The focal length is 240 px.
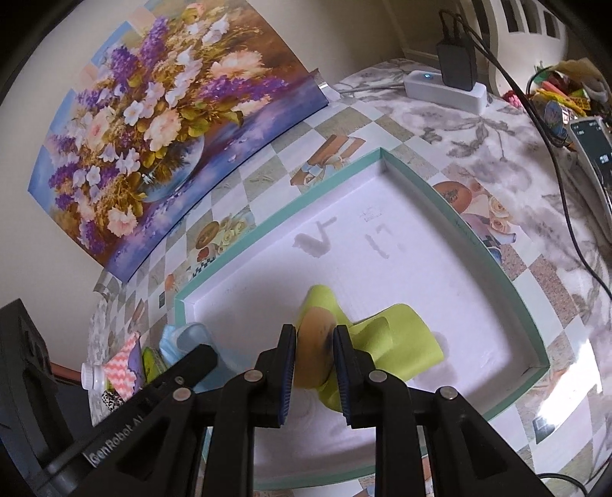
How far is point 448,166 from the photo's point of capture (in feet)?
0.62

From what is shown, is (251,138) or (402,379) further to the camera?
(251,138)

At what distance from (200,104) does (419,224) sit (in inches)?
13.99

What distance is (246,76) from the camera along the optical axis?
0.853 feet

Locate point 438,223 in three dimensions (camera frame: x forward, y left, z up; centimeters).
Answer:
(17.1, -10.6, 3.7)

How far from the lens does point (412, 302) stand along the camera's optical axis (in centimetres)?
16.3

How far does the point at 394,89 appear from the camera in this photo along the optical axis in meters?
0.27

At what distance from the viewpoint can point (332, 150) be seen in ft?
0.87

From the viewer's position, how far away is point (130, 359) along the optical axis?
0.880 feet

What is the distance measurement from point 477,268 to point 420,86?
0.26 meters

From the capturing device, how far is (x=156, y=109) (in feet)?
0.82

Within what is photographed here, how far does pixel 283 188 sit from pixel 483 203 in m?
0.22

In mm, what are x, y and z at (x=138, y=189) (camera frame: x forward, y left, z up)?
(326, 314, 146)

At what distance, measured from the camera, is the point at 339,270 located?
0.20 meters

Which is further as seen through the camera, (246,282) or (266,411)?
(246,282)

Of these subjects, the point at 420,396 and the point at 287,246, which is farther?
the point at 287,246

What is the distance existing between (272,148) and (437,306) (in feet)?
1.03

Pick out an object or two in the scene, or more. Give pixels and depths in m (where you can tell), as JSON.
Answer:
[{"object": "charger", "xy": [457, 65]}, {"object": "phone", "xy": [591, 153]}, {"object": "blue cloth", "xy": [191, 337]}, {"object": "yellow-green cloth", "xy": [402, 337], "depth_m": 0.145}]
